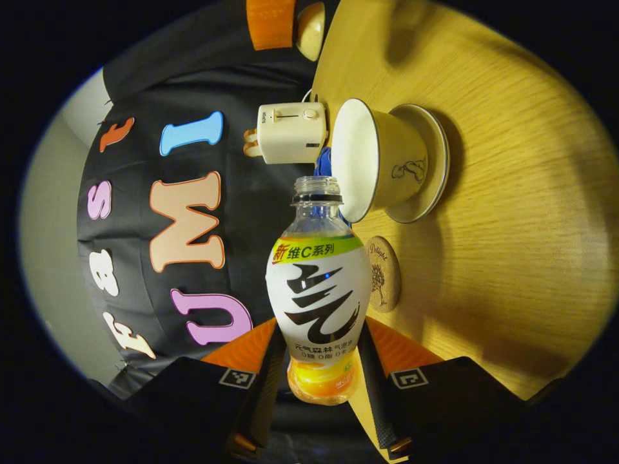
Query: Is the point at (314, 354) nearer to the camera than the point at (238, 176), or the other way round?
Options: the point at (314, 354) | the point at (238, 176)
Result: the point at (314, 354)
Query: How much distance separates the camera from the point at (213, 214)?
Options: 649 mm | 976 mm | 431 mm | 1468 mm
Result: 649 mm
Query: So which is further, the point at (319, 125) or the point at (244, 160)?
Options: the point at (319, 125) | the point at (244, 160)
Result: the point at (244, 160)
